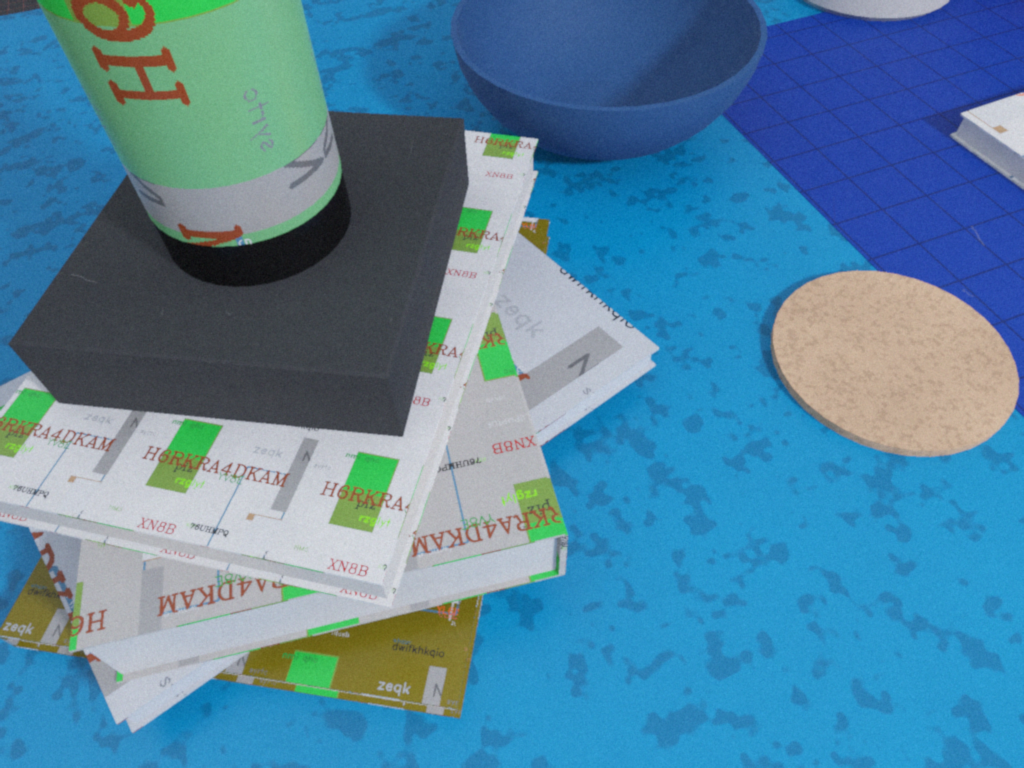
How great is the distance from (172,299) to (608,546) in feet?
0.524

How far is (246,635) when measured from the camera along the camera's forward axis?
0.710ft

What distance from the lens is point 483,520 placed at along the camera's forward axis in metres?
0.213

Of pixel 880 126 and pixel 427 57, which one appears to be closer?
pixel 880 126

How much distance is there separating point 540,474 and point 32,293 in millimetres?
268

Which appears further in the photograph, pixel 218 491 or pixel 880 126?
pixel 880 126

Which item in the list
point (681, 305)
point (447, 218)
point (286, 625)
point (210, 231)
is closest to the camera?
point (210, 231)

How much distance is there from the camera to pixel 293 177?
19.1cm

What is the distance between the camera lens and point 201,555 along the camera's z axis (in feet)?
0.675

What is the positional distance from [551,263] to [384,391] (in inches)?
5.59

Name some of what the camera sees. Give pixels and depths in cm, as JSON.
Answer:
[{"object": "box", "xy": [277, 333], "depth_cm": 19.8}]

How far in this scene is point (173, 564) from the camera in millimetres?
207

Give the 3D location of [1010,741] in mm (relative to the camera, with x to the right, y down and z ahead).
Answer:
(147, 105, 222)

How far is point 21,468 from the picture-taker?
0.208m

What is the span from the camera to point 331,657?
0.754 feet

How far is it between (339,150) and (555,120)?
12.7 centimetres

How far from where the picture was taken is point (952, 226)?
0.356 m

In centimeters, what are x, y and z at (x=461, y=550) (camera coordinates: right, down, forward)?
(-1.4, 4.6, 20.7)
